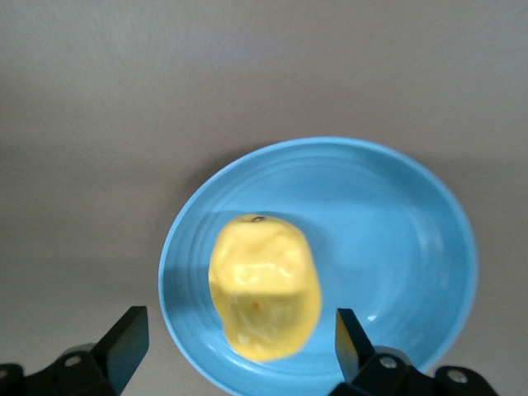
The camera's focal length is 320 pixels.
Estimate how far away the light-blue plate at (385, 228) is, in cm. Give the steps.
True span ~ 19.5 cm
Opposite edges: (161, 304), (469, 227)
Apparent span = sqrt((469 - 161)**2 + (304 - 227)**2) = 317 px
Depth = focal length * true span / apparent span = 320 * 19.5 / 317 = 19.7 cm
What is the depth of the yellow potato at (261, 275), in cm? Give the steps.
True span ~ 8.4 cm
Opposite edges: (246, 214), (282, 357)
Apparent span = sqrt((282 - 246)**2 + (357 - 214)**2) = 147 px
Depth = focal length * true span / apparent span = 320 * 8.4 / 147 = 18.3 cm
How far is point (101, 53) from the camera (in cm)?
18.0
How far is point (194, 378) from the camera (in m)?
0.25
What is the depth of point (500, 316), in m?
0.23
